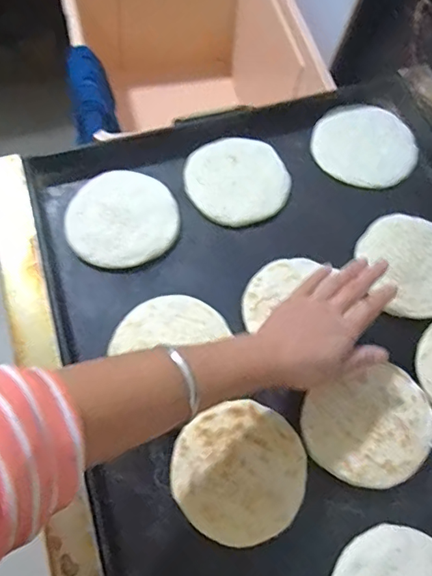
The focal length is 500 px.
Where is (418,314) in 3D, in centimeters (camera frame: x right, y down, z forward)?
(22.1, 2.9, 54.1)

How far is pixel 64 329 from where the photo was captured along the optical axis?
0.522 metres

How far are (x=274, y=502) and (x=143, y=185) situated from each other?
38.3 cm

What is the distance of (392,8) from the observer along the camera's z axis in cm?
74.2

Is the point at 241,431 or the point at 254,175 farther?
the point at 254,175

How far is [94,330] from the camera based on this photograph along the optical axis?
1.799ft

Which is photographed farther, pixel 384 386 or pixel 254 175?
pixel 254 175

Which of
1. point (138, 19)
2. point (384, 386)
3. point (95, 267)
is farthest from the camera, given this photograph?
point (138, 19)

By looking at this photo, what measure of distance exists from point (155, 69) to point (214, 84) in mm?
192

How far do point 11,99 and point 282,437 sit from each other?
1.561 meters

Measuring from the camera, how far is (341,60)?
0.850 metres

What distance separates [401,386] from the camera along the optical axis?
500mm

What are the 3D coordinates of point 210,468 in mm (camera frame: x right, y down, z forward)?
(-5, 171, 468)

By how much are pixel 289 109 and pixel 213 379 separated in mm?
418

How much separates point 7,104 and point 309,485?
5.258ft

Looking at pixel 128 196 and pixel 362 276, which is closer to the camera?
pixel 362 276

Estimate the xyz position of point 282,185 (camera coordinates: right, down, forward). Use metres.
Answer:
(0.082, -0.127, 0.625)

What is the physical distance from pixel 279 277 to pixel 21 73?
1.416 metres

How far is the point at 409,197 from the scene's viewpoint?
62.4cm

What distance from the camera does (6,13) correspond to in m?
1.465

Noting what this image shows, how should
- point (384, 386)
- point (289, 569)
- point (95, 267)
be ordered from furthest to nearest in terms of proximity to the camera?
point (95, 267)
point (384, 386)
point (289, 569)

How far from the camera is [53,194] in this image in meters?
0.618

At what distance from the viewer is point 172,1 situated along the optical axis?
1.181 m
